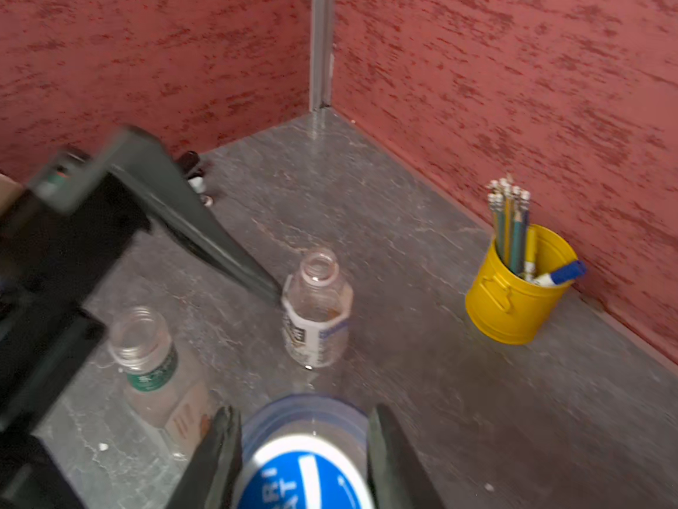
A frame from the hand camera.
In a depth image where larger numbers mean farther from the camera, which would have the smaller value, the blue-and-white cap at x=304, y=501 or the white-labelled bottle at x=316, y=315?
The blue-and-white cap

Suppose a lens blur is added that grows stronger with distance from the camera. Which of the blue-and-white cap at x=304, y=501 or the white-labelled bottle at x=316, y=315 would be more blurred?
The white-labelled bottle

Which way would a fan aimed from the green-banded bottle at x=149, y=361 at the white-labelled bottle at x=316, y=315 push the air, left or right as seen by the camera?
Right

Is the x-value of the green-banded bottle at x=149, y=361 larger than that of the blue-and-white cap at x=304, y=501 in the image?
No

